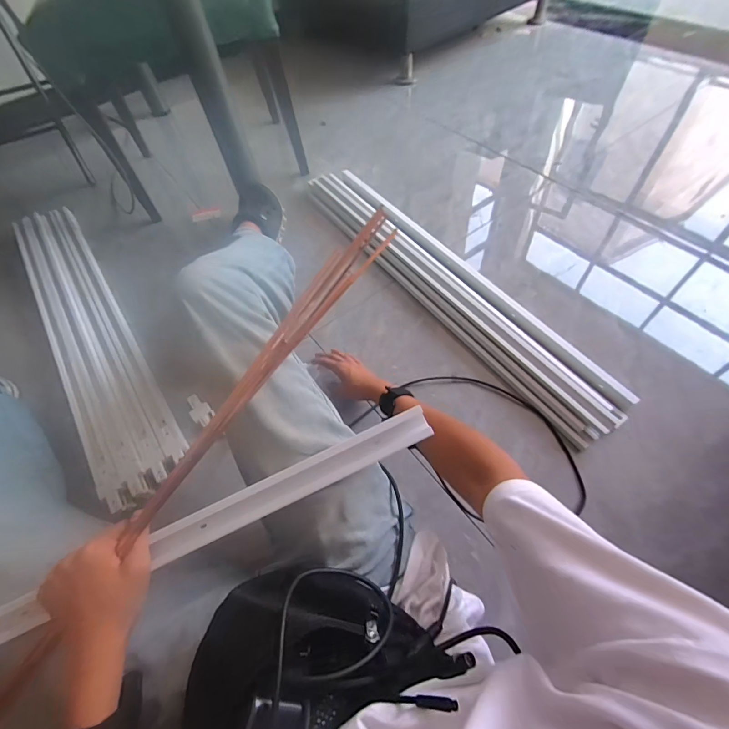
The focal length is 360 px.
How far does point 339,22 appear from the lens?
4.696ft

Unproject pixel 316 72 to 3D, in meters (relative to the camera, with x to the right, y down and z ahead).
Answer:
(-0.208, -1.279, 1.596)

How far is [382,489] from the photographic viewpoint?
1.330ft

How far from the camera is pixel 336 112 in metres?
1.315

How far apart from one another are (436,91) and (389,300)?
101.7 centimetres

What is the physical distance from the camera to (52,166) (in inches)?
57.10

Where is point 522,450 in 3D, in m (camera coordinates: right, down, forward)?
(0.265, 0.143, 0.610)

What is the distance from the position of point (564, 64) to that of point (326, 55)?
3.089 feet

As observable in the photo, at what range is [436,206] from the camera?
968mm

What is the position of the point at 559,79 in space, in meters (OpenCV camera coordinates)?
(0.706, -1.033, 1.322)

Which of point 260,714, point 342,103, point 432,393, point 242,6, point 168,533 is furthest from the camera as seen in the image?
point 342,103

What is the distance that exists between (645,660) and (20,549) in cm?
61.4

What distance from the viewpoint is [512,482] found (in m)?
0.349

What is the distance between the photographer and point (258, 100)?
1.230 metres

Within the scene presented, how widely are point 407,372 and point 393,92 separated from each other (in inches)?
49.27

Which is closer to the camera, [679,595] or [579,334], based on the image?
[679,595]

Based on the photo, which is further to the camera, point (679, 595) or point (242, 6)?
point (242, 6)

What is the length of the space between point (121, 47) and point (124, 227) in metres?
0.743

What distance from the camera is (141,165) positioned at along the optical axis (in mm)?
1207

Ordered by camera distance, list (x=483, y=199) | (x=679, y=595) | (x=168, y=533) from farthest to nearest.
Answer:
(x=483, y=199) → (x=168, y=533) → (x=679, y=595)

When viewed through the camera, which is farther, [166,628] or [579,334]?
[579,334]

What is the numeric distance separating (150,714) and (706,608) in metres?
0.462

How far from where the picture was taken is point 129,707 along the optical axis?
35.1 cm
